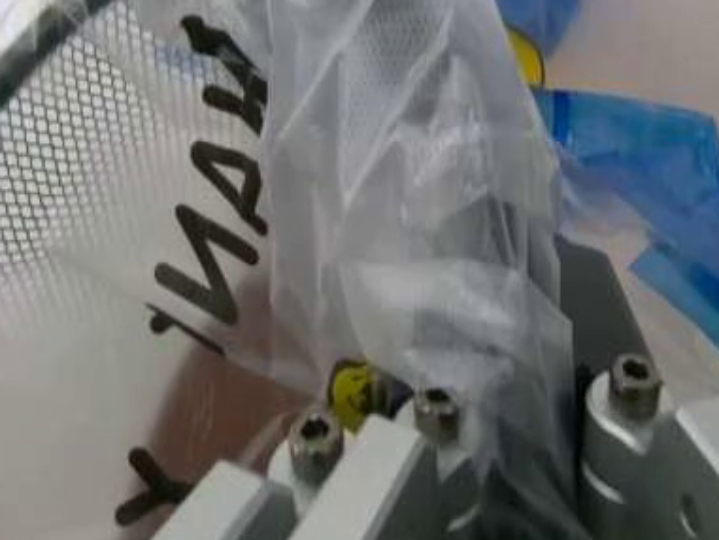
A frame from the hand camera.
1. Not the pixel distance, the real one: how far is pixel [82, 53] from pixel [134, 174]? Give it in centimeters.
2.9
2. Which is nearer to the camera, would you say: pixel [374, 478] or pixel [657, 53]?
pixel [374, 478]
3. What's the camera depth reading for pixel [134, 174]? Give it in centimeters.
18.7
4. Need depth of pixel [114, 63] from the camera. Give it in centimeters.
17.4
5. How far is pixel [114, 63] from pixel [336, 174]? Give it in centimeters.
8.7
